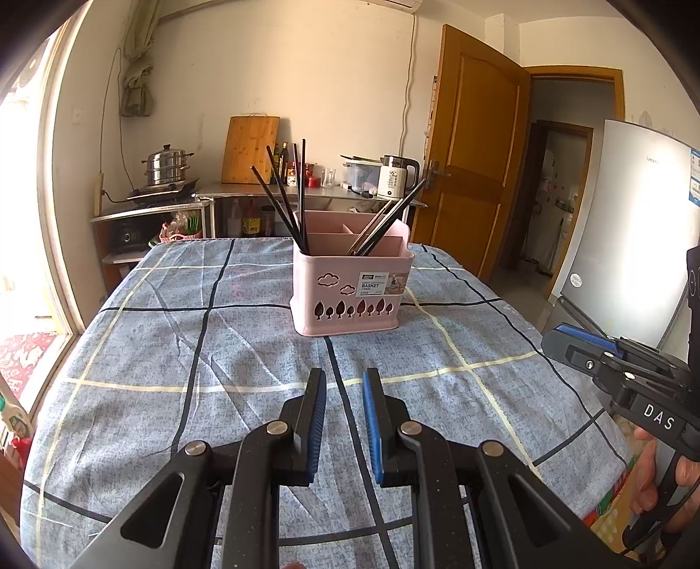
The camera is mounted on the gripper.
Prompt: The cutting board at pixel (249, 149) is how far from the kettle at pixel (396, 177), in m?
Response: about 0.88 m

Prompt: The blue checked cloth at pixel (209, 350) is how far from the spot at (537, 220), in m?
Response: about 3.85 m

Prompt: The pink utensil basket at pixel (353, 291) is how far from the wooden door at pixel (476, 145), in m?
Response: about 1.59 m

Prompt: The spot at (418, 85) is how far from the steamer pot at pixel (168, 166), in m?
Response: about 1.65 m

Prompt: The spot at (540, 152) is how far from the spot at (541, 166), in m?
Response: about 0.18 m

Prompt: The spot at (203, 416) is how far from the spot at (374, 414), in m?
Response: about 0.21 m

